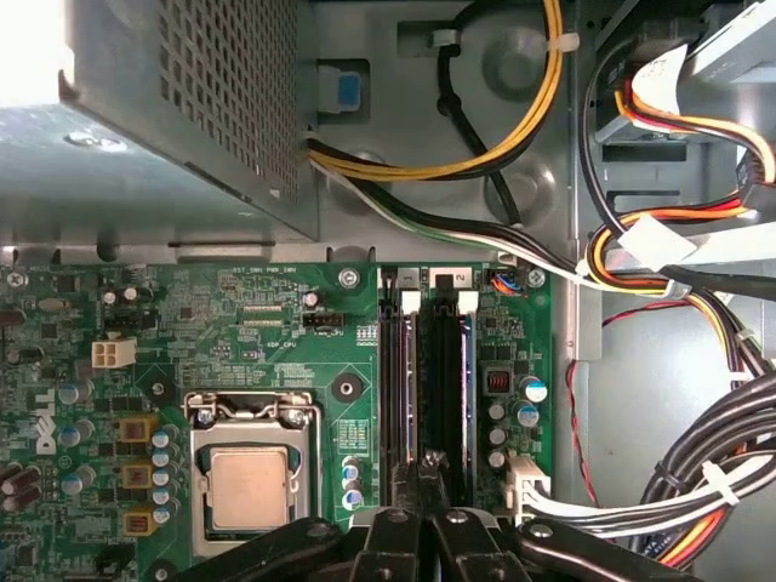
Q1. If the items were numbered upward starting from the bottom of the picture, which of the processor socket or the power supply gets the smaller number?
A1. The processor socket.

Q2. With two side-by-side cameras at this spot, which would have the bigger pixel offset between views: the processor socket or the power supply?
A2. The power supply.

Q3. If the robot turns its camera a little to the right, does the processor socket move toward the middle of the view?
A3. No.

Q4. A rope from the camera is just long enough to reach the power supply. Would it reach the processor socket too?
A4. No.

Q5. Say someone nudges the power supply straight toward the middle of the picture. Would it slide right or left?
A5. Right.

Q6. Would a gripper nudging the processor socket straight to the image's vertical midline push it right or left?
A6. Right.

